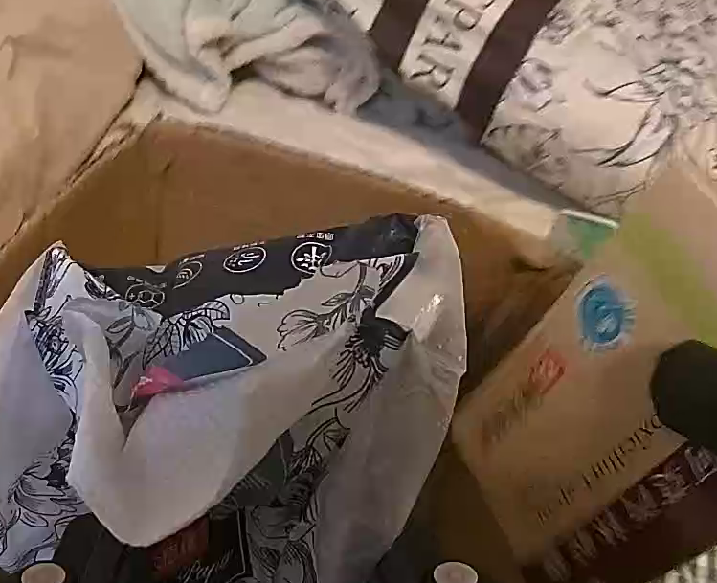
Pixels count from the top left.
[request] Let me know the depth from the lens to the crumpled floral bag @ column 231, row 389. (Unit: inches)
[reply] I'd estimate 3.4 inches.
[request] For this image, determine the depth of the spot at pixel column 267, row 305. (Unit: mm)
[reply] Its depth is about 95 millimeters.
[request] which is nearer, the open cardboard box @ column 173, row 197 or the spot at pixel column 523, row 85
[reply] That's the open cardboard box @ column 173, row 197.
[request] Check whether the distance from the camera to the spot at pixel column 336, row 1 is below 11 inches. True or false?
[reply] False
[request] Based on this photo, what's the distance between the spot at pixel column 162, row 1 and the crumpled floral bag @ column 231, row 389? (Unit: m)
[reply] Best guess: 0.528 meters.
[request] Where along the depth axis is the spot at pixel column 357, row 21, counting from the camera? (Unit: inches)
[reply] Somewhere near 19.2 inches.
